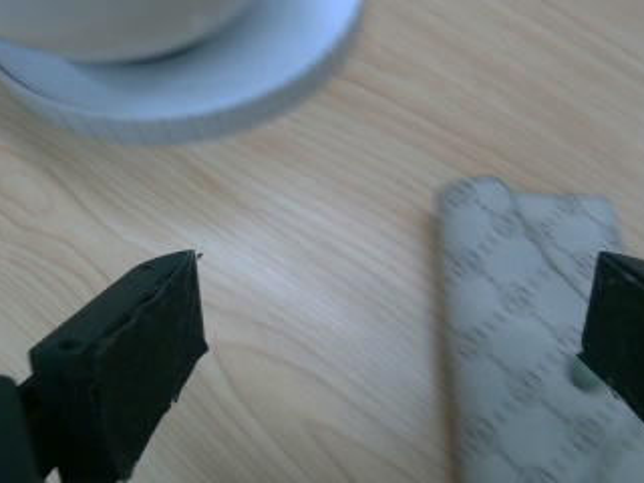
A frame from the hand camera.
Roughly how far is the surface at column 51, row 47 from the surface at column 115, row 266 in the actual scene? Around 7.1cm.
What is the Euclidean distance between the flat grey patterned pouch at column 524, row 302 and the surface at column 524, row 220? Roughly 2.9cm in a straight line.
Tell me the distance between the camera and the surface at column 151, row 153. The depth is 17.5cm.
